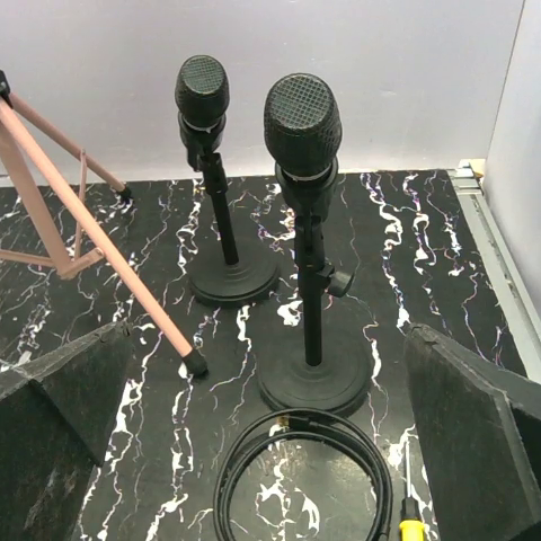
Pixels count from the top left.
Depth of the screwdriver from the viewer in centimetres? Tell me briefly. About 37.8 centimeters from the camera.
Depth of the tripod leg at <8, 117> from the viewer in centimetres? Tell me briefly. About 41.1 centimeters from the camera.
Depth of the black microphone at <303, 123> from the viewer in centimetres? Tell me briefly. About 24.9 centimeters from the camera.
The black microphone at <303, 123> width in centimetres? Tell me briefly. Probably around 4.1 centimeters.
